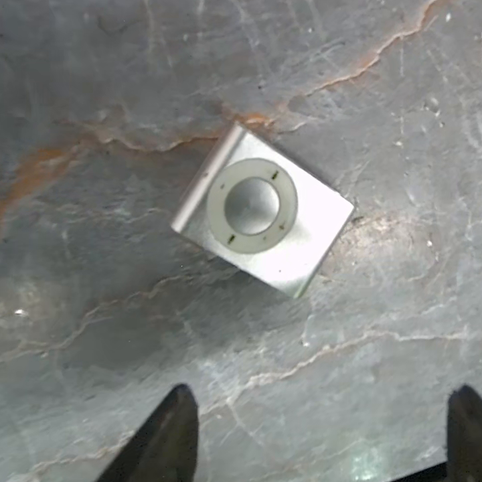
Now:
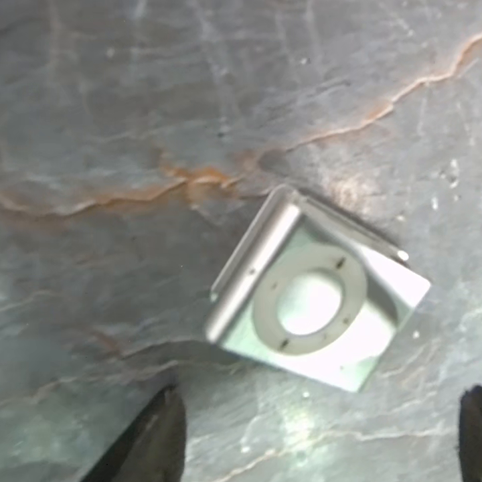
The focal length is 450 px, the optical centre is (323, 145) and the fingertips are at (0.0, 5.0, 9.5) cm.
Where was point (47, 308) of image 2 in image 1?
[156, 221]
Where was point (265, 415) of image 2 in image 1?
[318, 313]
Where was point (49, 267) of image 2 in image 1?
[157, 190]
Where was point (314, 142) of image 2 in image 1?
[325, 88]
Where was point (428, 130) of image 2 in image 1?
[409, 72]
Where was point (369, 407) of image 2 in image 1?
[402, 309]
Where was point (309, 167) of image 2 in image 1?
[324, 107]
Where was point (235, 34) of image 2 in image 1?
[261, 16]
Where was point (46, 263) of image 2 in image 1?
[154, 187]
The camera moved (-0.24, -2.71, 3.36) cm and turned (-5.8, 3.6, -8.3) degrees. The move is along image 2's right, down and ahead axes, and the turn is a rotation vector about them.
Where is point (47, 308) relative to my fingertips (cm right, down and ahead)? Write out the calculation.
In image 1: (156, 221)
Lens distortion: small
Corrected for the turn = (156, 221) rotated by (5.8, -3.6, 8.3) degrees = (119, 149)
Shift in y = 149 - 308 = -159 px
Pixels from centre = 149 - 145 = 4 px
Depth = (focal length * move down - pixels from centre * move ahead) / shift = (450 * (-2.71) - 4 * 3.36) / (-159) = (-1219.5 - 13.44) / (-159) = -1232.94 / (-159) = 7.8 cm
Right of the camera ~ -4.8 cm
Down from the camera ~ 2.6 cm
From the fingertips = (right, down, depth) - fingertips = (-4.8, 2.6, 7.8) - (0.0, 5.0, 9.5) = (-4.8, -2.4, -1.7) cm
Between the fingers? no
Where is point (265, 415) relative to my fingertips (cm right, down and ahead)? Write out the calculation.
In image 1: (318, 313)
Lens distortion: small
Corrected for the turn = (318, 313) rotated by (5.8, -3.6, 8.3) degrees = (270, 259)
Shift in y = 259 - 415 = -156 px
Pixels from centre = 259 - 145 = 114 px
Depth = (focal length * move down - pixels from centre * move ahead) / shift = (450 * (-2.71) - 114 * 3.36) / (-156) = (-1219.5 - 383.04) / (-156) = -1602.54 / (-156) = 10.3 cm
Right of the camera ~ -1.3 cm
Down from the camera ~ 5.8 cm
From the fingertips = (right, down, depth) - fingertips = (-1.3, 5.8, 10.3) - (0.0, 5.0, 9.5) = (-1.3, 0.8, 0.8) cm
Between the fingers? yes
